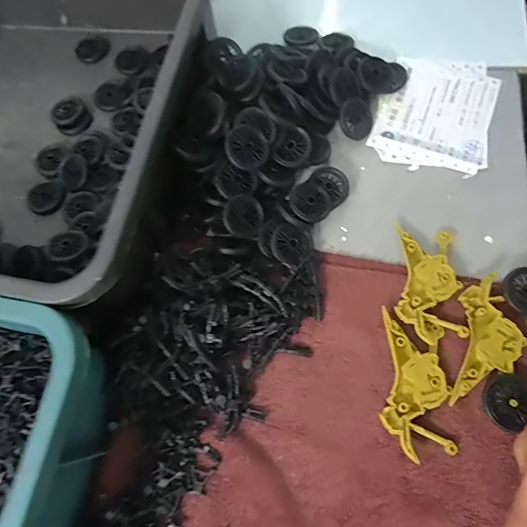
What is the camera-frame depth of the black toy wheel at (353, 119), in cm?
37.4
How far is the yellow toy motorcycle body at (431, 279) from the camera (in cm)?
31.4
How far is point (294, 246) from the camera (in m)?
0.329
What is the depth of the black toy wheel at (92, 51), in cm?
45.9
